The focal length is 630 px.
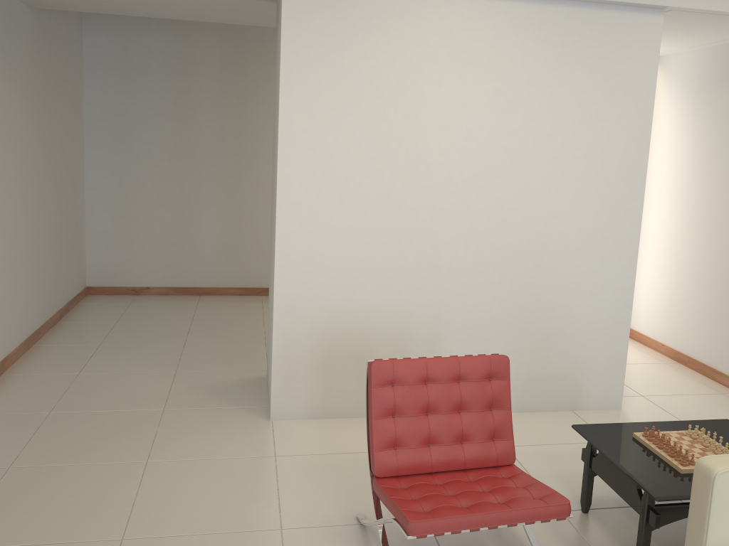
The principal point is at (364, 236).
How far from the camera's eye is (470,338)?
4.23m

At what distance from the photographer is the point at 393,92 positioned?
3.90 meters

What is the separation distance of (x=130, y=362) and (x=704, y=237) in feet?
16.0

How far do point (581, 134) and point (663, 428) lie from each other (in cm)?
191

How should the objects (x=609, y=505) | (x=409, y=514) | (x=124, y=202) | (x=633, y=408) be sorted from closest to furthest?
(x=409, y=514)
(x=609, y=505)
(x=633, y=408)
(x=124, y=202)

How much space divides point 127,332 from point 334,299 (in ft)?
8.80

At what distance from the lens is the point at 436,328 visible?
4.17 metres

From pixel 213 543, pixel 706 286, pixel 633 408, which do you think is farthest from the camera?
pixel 706 286

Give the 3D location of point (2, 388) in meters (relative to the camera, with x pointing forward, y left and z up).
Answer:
(4.37, 2.51, -1.06)

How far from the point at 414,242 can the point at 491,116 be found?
94 cm

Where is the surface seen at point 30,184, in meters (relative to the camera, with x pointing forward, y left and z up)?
(5.18, 2.74, 0.42)

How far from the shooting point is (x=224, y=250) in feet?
23.8

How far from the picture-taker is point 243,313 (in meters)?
6.58

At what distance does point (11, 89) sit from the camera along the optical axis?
471 cm

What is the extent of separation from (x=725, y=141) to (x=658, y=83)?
111 cm

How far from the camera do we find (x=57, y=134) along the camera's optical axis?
231 inches

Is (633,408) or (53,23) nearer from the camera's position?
(633,408)

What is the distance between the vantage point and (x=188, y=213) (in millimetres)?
7128

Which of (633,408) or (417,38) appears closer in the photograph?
(417,38)

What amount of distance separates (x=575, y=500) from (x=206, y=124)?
213 inches

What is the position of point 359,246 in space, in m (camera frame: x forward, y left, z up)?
(4.00, 0.03, -0.07)

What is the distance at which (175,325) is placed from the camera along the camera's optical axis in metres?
6.06

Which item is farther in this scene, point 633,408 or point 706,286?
point 706,286
